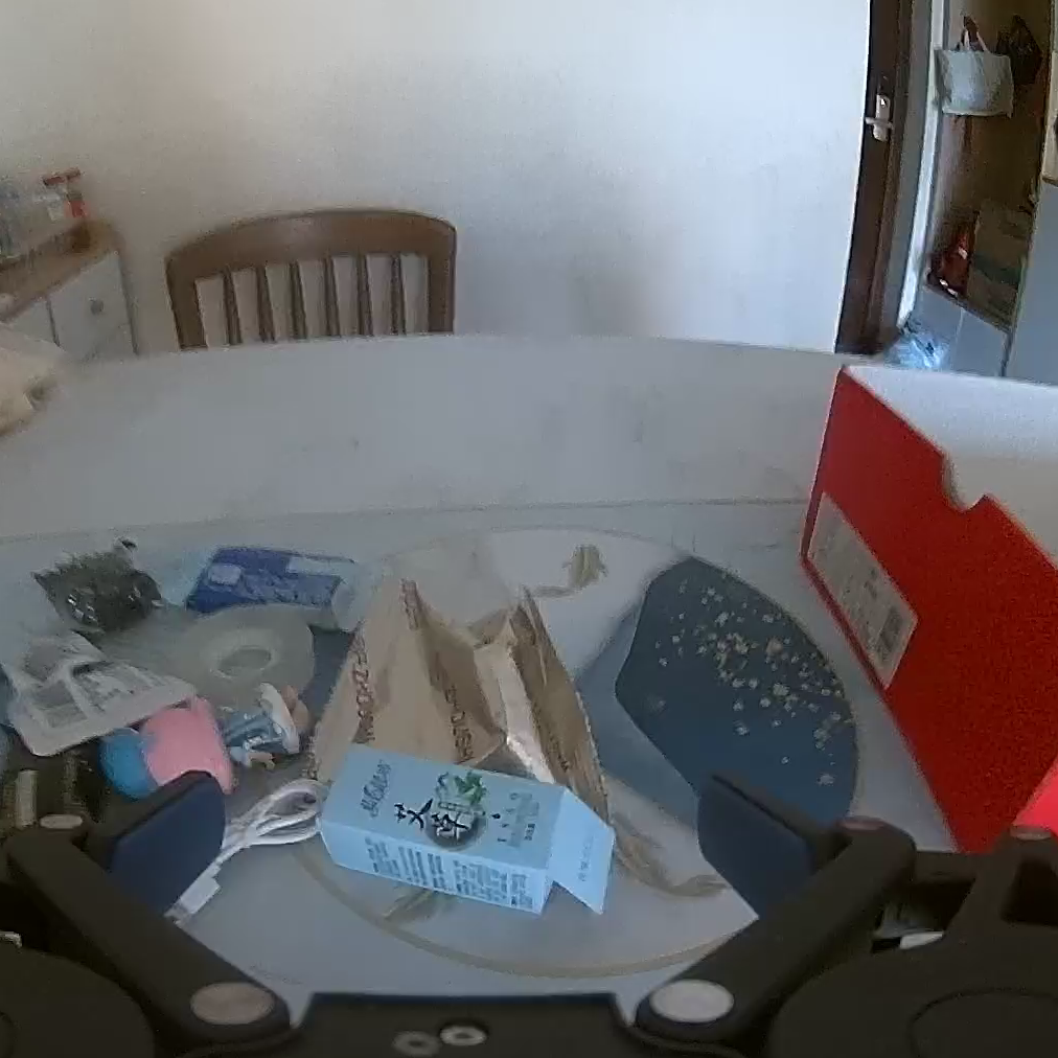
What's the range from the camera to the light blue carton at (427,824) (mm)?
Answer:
Somewhere near 215mm.
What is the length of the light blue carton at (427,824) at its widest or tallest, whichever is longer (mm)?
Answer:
My estimate is 87mm.
